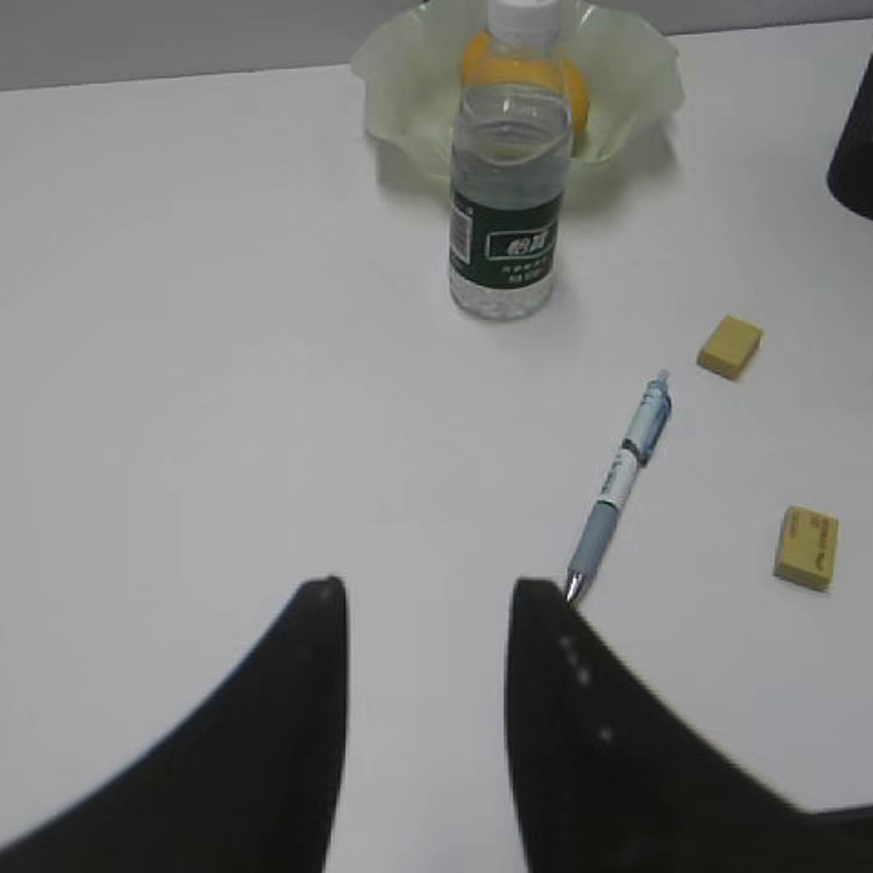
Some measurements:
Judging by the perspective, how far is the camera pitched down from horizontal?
51 deg.

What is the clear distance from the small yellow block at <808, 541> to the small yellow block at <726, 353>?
0.09 m.

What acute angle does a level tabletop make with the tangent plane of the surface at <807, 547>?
9 deg.

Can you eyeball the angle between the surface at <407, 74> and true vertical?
30 deg.

